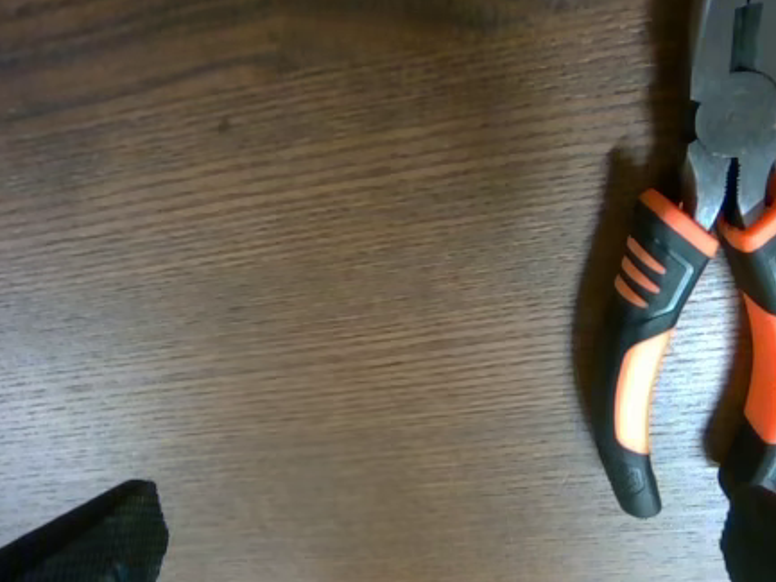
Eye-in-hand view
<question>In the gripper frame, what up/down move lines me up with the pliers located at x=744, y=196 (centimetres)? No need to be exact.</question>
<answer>Shift 4 centimetres up.</answer>
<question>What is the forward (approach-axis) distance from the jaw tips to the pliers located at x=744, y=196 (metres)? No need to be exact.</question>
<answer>0.04 metres forward.</answer>
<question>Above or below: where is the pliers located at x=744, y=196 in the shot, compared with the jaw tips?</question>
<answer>In the shot, the pliers located at x=744, y=196 is above the jaw tips.</answer>
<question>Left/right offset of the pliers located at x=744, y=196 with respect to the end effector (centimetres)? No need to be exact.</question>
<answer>Probably 6 centimetres right.</answer>
